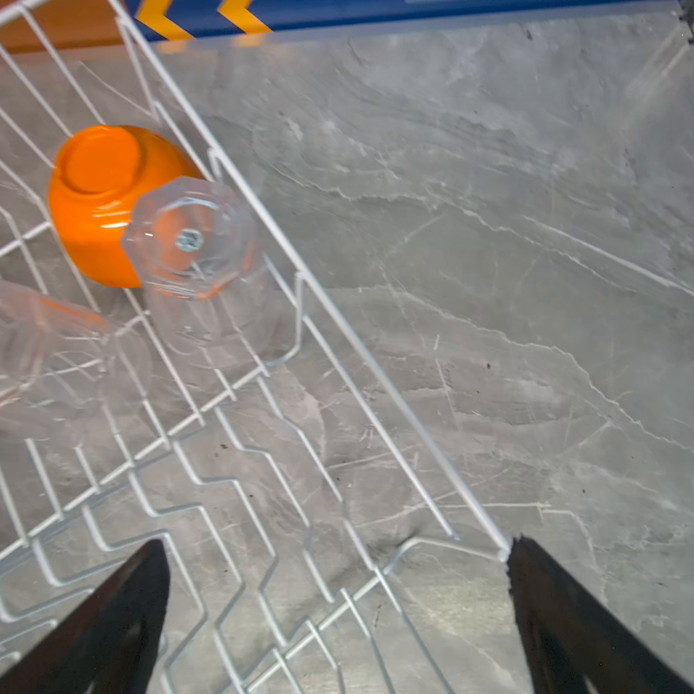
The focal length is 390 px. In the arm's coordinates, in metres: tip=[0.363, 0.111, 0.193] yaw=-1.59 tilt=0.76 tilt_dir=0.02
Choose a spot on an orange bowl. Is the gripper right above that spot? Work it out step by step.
Orange bowl: at (114, 162)
Going straight down, the gripper lands at: (345, 493)
Error right in the image ≈ -0.148 m
Error up in the image ≈ 0.197 m
Image right, in the arm's axes = (cos(yaw), sin(yaw)) = (cos(-1.59), sin(-1.59)) = (-0.019, -1.000)
Image up, in the arm's axes = (-sin(yaw), cos(yaw)) = (1.000, -0.019)
Move = error right × image right + error up × image up = -0.148 × (-0.019, -1.000) + 0.197 × (1.000, -0.019) = (0.200, 0.144) m
Goal = tip + move = (0.363, 0.111) + (0.200, 0.144) = (0.563, 0.255) m
Length of the move = √(0.200² + 0.144²) = 0.246 m
Lined up (within 0.02 m)? 0.246 ≥ 0.02, so no
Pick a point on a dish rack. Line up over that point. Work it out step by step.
Dish rack: at (283, 471)
Going straight down, the gripper lands at: (345, 493)
Error right in the image ≈ -0.044 m
Error up in the image ≈ 0.014 m
Image right, in the arm's axes = (cos(yaw), sin(yaw)) = (cos(-1.59), sin(-1.59)) = (-0.019, -1.000)
Image up, in the arm's axes = (-sin(yaw), cos(yaw)) = (1.000, -0.019)
Move = error right × image right + error up × image up = -0.044 × (-0.019, -1.000) + 0.014 × (1.000, -0.019) = (0.015, 0.044) m
Goal = tip + move = (0.363, 0.111) + (0.015, 0.044) = (0.378, 0.155) m
Length of the move = √(0.015² + 0.044²) = 0.046 m
Lined up already (within 0.02 m)? 0.046 ≥ 0.02, so no
